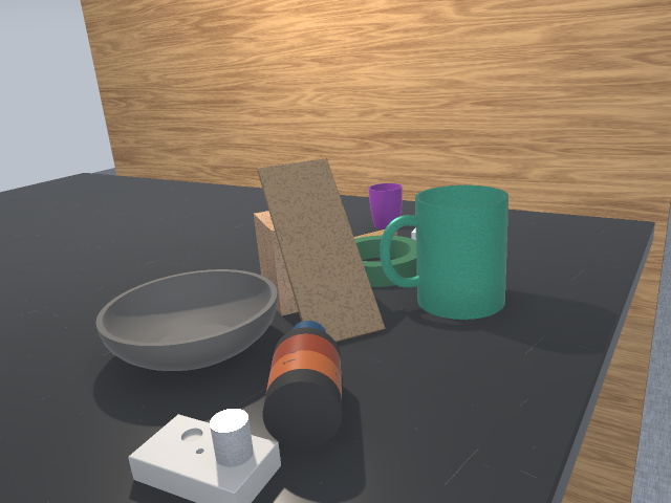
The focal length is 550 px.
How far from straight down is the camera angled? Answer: 70°
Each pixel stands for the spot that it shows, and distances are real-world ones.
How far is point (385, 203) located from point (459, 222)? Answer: 0.293 metres
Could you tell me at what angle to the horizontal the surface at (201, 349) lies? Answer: 80°
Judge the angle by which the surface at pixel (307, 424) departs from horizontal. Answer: 90°
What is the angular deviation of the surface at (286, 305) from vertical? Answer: 0°
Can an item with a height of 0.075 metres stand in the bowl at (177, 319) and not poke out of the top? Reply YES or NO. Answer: NO
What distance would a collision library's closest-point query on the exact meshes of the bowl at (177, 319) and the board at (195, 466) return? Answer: 0.053 metres
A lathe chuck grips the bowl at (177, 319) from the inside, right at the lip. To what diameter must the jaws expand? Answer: 0.144 metres
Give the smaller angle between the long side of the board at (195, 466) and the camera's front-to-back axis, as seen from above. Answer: 62°
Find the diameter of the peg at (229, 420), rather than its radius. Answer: 0.023 metres
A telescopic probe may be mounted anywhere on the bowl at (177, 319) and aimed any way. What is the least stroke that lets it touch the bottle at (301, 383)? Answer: 0.024 metres
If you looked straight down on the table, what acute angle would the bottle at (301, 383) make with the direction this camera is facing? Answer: 1°
